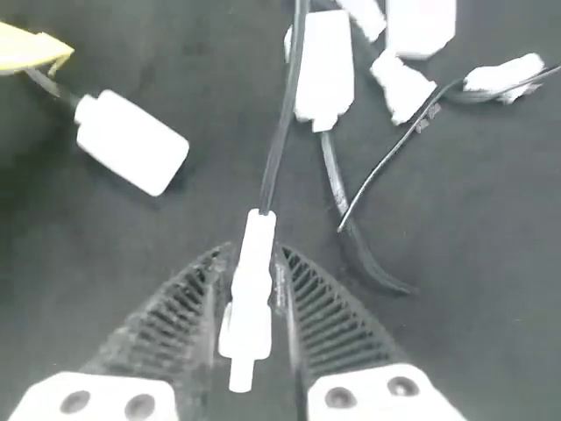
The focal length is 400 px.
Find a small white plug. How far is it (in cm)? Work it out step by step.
Position in the image: (408, 88)
Edges: (371, 68), (419, 107)
Apparent span = √((419 − 371)² + (107 − 68)²) = 62 px
True span ≈ 4.0 cm
Depth = focal length × true span / apparent span = 400 × 4.0 / 62 = 25.8 cm
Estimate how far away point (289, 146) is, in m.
0.239
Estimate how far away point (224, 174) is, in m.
0.231
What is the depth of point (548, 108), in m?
0.281
